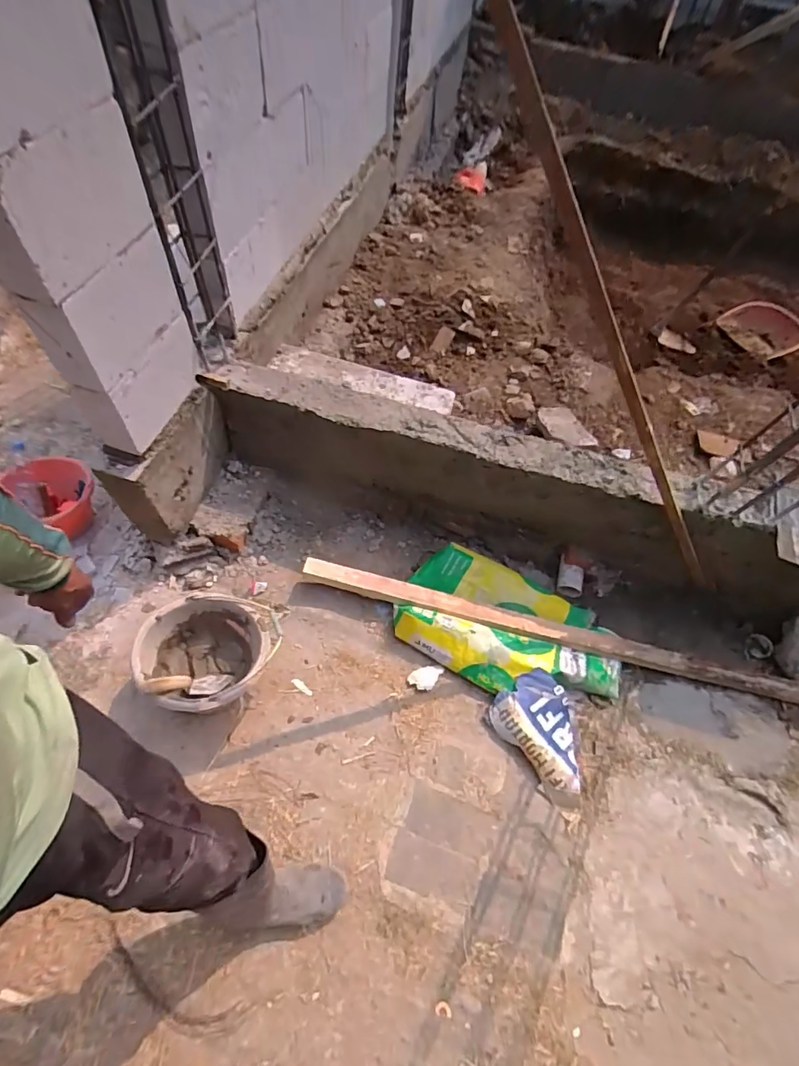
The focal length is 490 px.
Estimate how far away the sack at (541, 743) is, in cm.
124.3
